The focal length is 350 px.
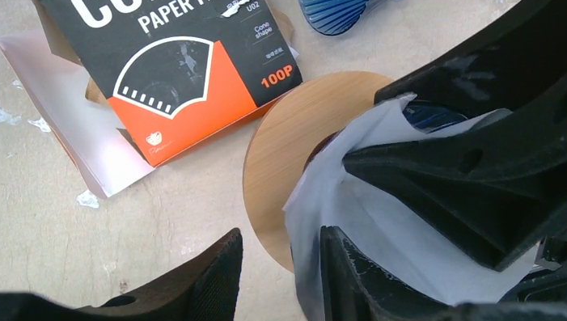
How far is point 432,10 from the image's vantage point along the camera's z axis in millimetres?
328

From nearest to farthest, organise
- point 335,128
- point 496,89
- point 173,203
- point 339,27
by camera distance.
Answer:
point 496,89 → point 335,128 → point 339,27 → point 173,203

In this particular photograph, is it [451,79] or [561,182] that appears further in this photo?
[451,79]

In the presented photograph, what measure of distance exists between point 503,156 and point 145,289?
0.316 ft

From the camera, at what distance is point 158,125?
25.0 centimetres

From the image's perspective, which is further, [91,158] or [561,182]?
[91,158]

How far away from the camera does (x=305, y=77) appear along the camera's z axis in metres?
0.318

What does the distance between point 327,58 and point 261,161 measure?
0.176 metres

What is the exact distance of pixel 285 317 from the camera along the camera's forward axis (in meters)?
0.350

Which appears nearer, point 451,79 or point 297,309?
point 451,79

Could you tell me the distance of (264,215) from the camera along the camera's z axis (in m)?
0.182

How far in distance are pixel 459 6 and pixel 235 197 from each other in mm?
284

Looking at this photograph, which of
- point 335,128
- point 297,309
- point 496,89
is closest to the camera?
point 496,89

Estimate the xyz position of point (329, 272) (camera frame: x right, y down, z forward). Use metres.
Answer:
(0.015, 0.037, 0.113)

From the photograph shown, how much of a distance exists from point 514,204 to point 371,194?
53mm

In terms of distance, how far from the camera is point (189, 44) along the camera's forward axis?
247 mm

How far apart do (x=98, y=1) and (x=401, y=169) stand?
22.2 centimetres

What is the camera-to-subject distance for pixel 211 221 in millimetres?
323

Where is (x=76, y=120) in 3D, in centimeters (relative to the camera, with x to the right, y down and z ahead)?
(-14.8, -2.9, 25.9)

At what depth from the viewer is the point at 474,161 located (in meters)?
0.099

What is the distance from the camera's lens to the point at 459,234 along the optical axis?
124 mm

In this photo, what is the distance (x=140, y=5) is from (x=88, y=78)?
0.245 feet

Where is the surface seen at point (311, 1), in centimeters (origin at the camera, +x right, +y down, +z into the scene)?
(2.5, -13.6, 30.1)
